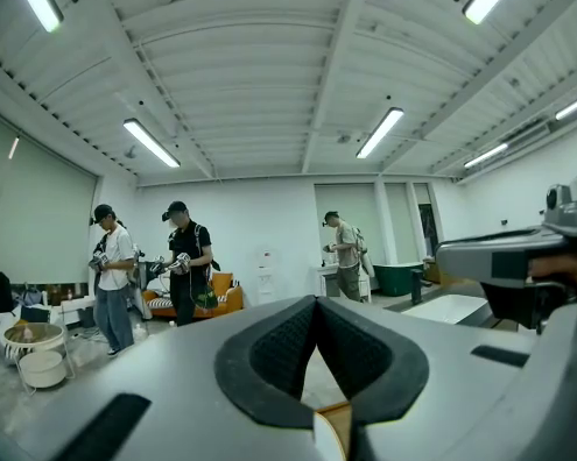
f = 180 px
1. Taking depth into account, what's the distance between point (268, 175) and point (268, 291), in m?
Best guess: 2.199 m.
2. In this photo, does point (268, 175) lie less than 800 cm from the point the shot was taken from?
yes
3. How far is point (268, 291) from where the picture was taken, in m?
Looks like 3.032 m.
